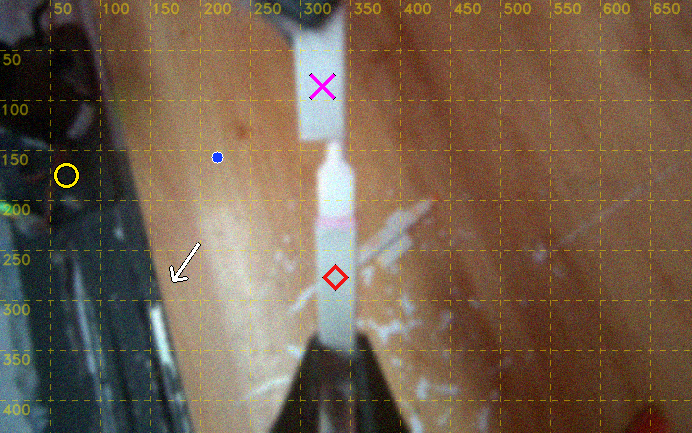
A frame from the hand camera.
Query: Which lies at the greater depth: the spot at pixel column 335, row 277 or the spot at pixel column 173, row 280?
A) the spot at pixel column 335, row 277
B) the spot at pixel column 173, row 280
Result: B) the spot at pixel column 173, row 280
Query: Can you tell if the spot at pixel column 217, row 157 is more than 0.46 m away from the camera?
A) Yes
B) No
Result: B) No
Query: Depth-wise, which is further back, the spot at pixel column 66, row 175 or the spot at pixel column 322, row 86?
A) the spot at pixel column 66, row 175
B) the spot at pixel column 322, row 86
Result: A) the spot at pixel column 66, row 175
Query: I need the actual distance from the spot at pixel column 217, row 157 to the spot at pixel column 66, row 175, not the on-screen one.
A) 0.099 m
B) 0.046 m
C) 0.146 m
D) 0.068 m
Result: C) 0.146 m
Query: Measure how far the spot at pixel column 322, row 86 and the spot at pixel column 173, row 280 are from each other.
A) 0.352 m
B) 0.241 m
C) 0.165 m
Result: B) 0.241 m
